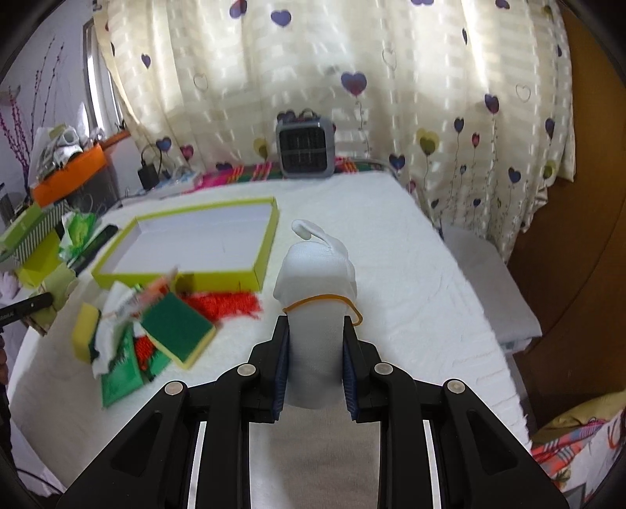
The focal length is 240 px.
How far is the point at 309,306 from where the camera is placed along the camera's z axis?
105 mm

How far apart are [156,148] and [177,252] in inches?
16.52

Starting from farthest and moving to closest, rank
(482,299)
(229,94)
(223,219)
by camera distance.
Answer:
1. (482,299)
2. (229,94)
3. (223,219)

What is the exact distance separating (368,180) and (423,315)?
306 millimetres

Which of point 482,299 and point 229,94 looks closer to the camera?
point 229,94

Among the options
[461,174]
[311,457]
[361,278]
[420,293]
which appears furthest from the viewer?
[461,174]

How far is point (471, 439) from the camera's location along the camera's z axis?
39 mm

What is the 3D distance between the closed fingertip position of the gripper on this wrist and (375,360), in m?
0.054

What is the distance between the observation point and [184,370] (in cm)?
18.3

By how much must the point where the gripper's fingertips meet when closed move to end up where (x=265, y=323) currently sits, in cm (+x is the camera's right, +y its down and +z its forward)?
(-4.6, 2.3, 9.2)

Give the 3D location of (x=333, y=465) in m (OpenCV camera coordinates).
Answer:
(0.016, 0.141, 0.122)

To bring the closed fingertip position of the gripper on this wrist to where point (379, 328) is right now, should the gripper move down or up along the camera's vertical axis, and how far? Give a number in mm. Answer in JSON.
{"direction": "down", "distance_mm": 24}

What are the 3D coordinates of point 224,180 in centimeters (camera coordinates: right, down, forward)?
(-21.5, -20.1, 54.4)

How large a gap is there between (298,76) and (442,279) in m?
0.518

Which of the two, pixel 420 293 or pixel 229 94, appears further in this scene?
pixel 229 94

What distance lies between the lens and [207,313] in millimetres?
226

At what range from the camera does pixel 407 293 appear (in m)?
0.235

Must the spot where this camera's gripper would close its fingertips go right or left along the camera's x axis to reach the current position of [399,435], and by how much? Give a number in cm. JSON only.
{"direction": "right", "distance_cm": 2.1}

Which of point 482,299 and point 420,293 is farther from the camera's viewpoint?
point 482,299

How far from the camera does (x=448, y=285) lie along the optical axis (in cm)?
23.5

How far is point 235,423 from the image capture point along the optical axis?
5.1cm

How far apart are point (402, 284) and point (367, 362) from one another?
18.3 cm

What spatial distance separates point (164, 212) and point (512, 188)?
90.1cm

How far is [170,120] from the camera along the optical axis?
491 millimetres

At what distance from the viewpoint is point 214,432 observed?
46 millimetres

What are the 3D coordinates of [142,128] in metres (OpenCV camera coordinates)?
(-0.462, -0.365, 0.457)

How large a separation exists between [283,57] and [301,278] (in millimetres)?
558
